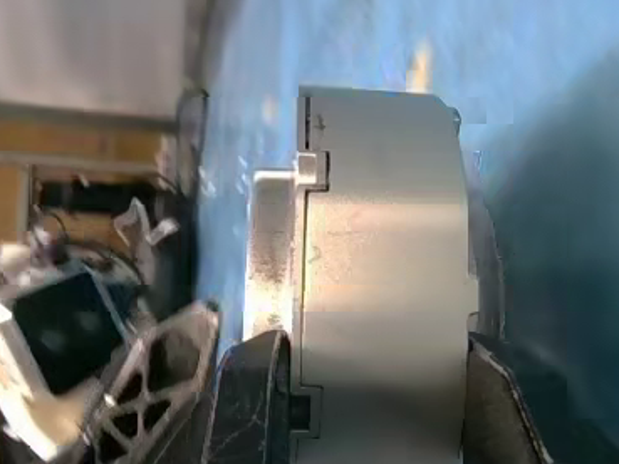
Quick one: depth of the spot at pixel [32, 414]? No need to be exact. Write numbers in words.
two hundred sixteen millimetres

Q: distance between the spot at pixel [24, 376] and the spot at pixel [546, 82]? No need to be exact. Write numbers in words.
one hundred eighty millimetres

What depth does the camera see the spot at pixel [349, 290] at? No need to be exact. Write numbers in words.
ninety millimetres

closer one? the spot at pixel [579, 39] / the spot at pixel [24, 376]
the spot at pixel [579, 39]

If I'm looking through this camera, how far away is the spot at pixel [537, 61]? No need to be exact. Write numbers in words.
one hundred fifty-nine millimetres

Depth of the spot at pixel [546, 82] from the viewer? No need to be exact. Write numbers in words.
one hundred fifty-five millimetres

